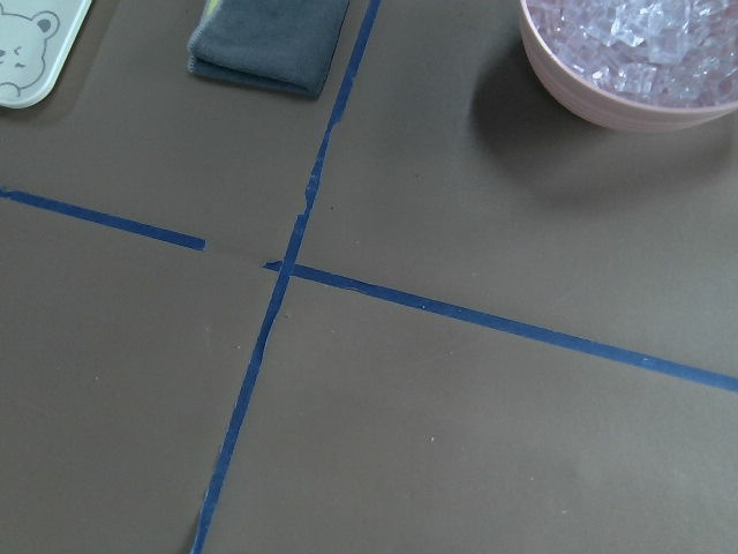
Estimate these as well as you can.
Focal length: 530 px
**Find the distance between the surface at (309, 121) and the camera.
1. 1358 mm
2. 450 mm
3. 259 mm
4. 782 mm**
2. 450 mm

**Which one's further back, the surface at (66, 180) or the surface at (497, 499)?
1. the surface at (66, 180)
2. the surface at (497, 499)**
1. the surface at (66, 180)

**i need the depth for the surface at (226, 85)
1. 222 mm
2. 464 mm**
2. 464 mm

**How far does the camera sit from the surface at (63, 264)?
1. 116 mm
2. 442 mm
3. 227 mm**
2. 442 mm

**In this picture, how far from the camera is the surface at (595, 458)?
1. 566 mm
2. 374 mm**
2. 374 mm

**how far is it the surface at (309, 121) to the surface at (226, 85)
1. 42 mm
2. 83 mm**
2. 83 mm

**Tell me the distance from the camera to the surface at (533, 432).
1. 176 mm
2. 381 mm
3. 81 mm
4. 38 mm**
2. 381 mm

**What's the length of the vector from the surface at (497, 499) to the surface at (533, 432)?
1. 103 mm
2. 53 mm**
2. 53 mm

